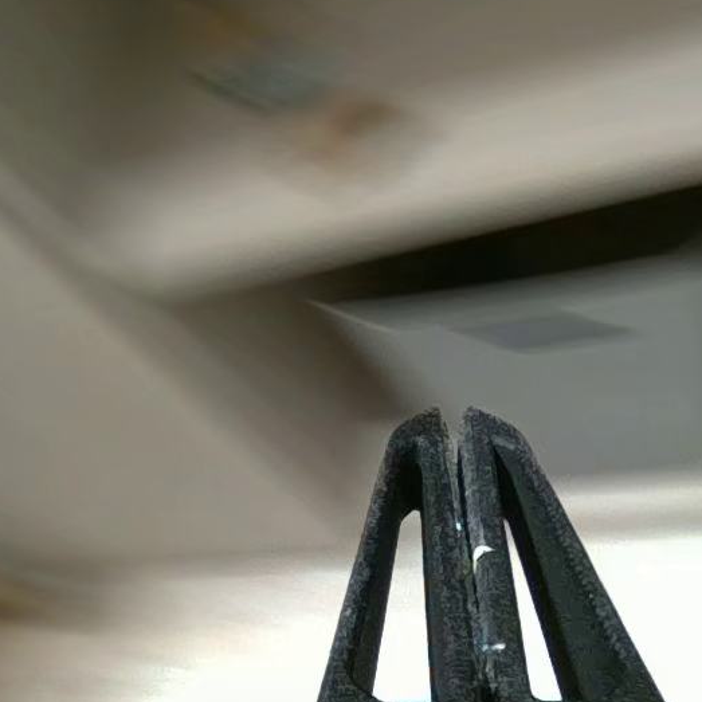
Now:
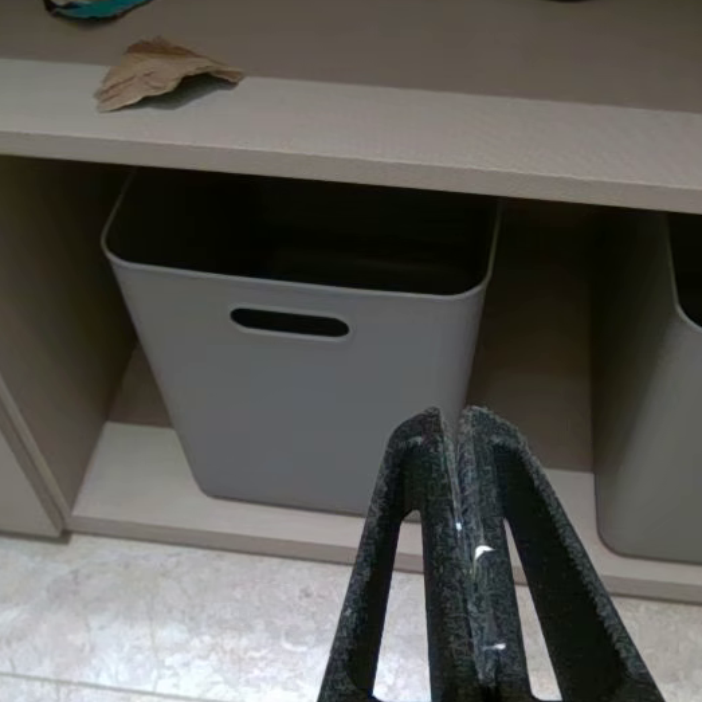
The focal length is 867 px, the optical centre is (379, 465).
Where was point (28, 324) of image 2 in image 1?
[281, 380]
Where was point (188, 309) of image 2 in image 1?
[420, 344]
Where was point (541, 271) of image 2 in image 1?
out of view
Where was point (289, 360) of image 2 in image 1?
[533, 364]
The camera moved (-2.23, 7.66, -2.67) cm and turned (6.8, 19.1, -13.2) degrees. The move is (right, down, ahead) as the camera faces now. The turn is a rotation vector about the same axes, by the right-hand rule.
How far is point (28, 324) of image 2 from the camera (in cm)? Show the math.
In image 1: (281, 380)
Lens distortion: small
Corrected for the turn = (281, 380) rotated by (-6.8, -19.1, 13.2) degrees = (-18, 423)
Disparity in y = 423 - 324 = 99 px
Pixels from centre = 423 - 465 = -42 px
Depth = (focal length · move down - pixels from centre · move ahead) / disparity = (867 · 7.66 - (-42) · (-2.67)) / 99 = (6641.22 - 112.14) / 99 = 6529.08 / 99 = 66.0 cm
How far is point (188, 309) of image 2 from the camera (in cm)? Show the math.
In image 1: (420, 344)
Lens distortion: small
Corrected for the turn = (420, 344) rotated by (-6.8, -19.1, 13.2) degrees = (143, 424)
Disparity in y = 424 - 309 = 115 px
Pixels from centre = 424 - 465 = -41 px
Depth = (focal length · move down - pixels from centre · move ahead) / disparity = (867 · 7.66 - (-41) · (-2.67)) / 115 = (6641.22 - 109.47) / 115 = 6531.75 / 115 = 56.8 cm
